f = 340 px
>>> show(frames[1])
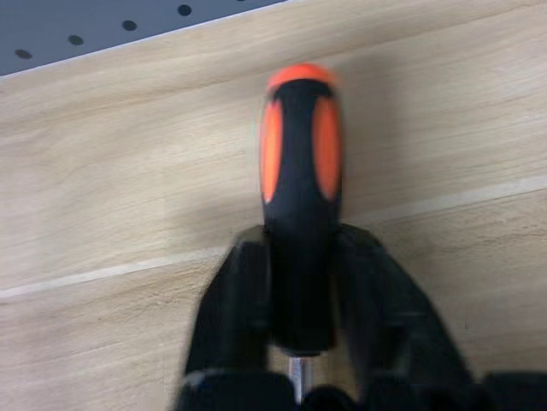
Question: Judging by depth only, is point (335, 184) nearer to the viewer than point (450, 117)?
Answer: Yes

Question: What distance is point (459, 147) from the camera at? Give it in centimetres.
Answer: 11.4 cm

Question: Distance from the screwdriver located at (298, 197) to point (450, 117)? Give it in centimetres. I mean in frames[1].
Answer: 6.7 cm

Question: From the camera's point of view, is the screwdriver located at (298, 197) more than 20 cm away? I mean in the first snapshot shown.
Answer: No

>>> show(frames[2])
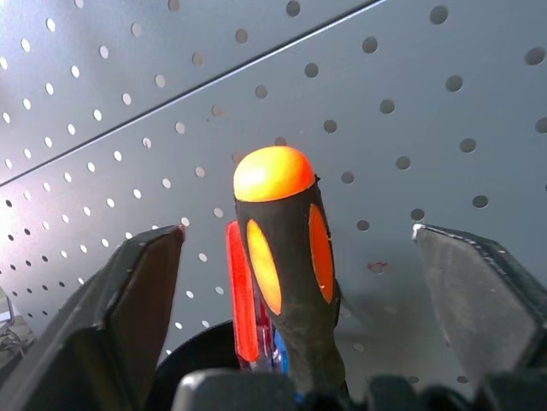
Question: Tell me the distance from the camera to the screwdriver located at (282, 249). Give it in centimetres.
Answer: 8.9 cm

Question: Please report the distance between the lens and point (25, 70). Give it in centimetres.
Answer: 24.0 cm

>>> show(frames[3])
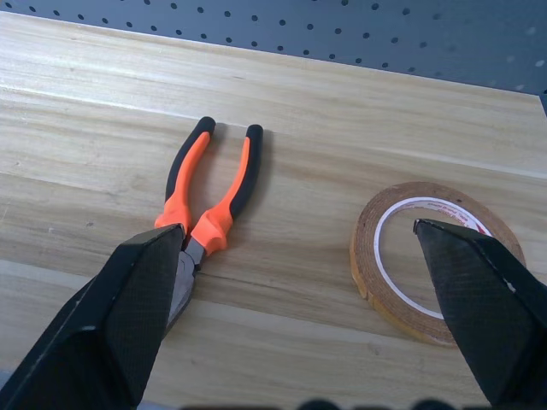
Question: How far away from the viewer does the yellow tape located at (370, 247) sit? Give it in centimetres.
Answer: 18.5 cm

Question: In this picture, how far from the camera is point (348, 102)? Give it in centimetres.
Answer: 26.8 cm

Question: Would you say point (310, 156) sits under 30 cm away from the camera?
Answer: Yes

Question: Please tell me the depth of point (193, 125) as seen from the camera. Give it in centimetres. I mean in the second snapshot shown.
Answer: 20.9 cm

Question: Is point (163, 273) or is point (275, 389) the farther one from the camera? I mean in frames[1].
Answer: Point (163, 273)

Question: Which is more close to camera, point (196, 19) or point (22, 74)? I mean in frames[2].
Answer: Point (196, 19)

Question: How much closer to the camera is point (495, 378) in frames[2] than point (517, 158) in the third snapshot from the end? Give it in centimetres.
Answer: 5.8 cm

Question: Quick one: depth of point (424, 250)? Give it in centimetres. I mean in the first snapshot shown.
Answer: 10.7 cm

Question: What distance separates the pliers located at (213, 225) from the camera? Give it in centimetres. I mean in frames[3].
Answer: 18.6 cm

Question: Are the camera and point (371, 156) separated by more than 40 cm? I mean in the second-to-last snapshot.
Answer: No

